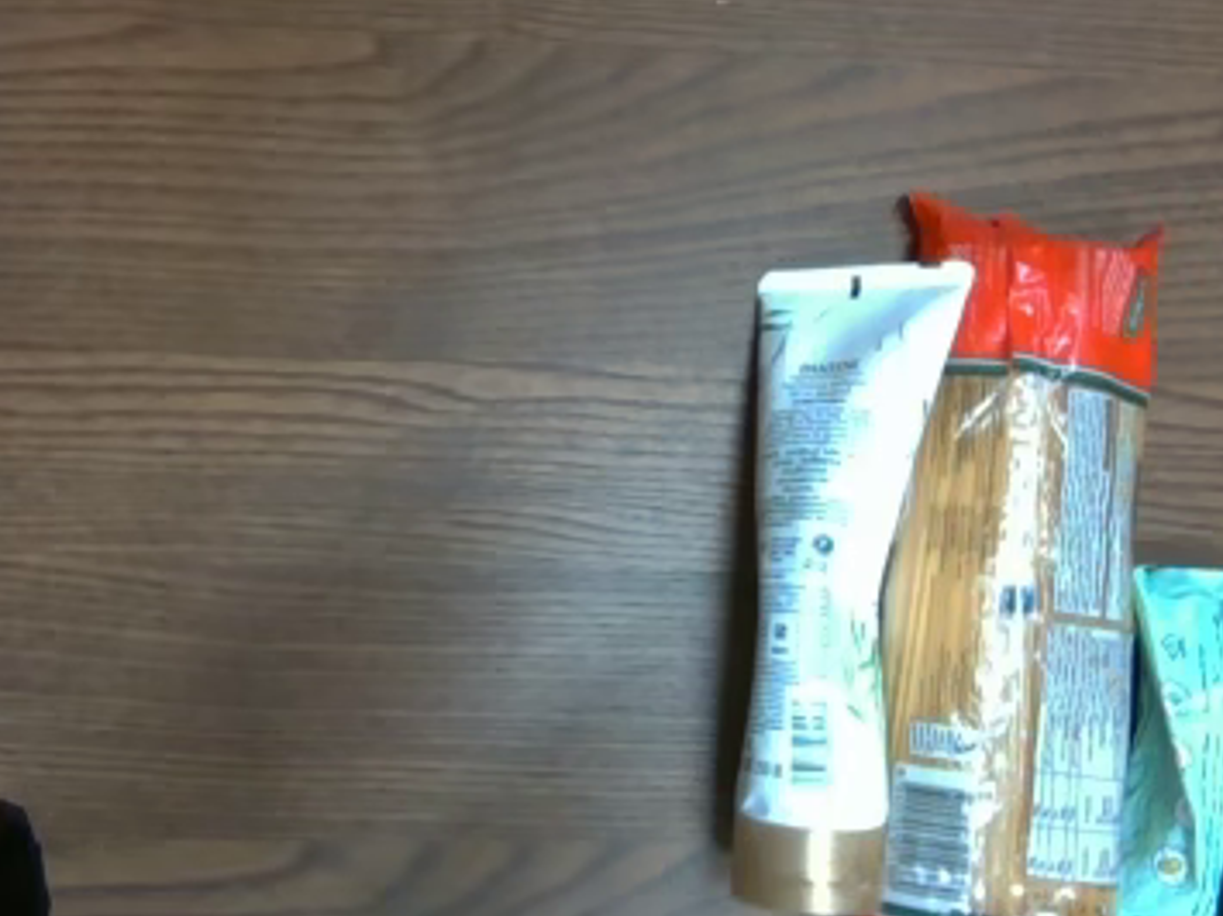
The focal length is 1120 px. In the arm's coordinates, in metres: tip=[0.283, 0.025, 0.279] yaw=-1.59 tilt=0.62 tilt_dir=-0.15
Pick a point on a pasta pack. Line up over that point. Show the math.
Pasta pack: at (1007, 600)
Spot straight below the gripper: (527, 701)
Error right in the image: about 0.152 m
Error up in the image: about 0.035 m
Image right, in the arm's axes = (cos(yaw), sin(yaw)) = (cos(-1.59), sin(-1.59)) = (-0.019, -1.000)
Image up, in the arm's axes = (-sin(yaw), cos(yaw)) = (1.000, -0.019)
Move = error right * image right + error up * image up = 0.152 * (-0.019, -1.000) + 0.035 * (1.000, -0.019) = (0.032, -0.153) m
Goal = tip + move = (0.283, 0.025) + (0.032, -0.153) = (0.315, -0.128) m
Length of the move = sqrt(0.032^2 + (-0.153)^2) = 0.156 m
Already lined up (within 0.02 m)? 0.156 >= 0.02, so no
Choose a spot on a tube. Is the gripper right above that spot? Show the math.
Tube: at (856, 318)
Spot straight below the gripper: (527, 701)
Error right in the image: about 0.106 m
Error up in the image: about 0.129 m
Image right, in the arm's axes = (cos(yaw), sin(yaw)) = (cos(-1.59), sin(-1.59)) = (-0.019, -1.000)
Image up, in the arm's axes = (-sin(yaw), cos(yaw)) = (1.000, -0.019)
Move = error right * image right + error up * image up = 0.106 * (-0.019, -1.000) + 0.129 * (1.000, -0.019) = (0.127, -0.108) m
Goal = tip + move = (0.283, 0.025) + (0.127, -0.108) = (0.410, -0.083) m
Length of the move = sqrt(0.127^2 + (-0.108)^2) = 0.167 m
Lined up (within 0.02 m)? 0.167 >= 0.02, so no
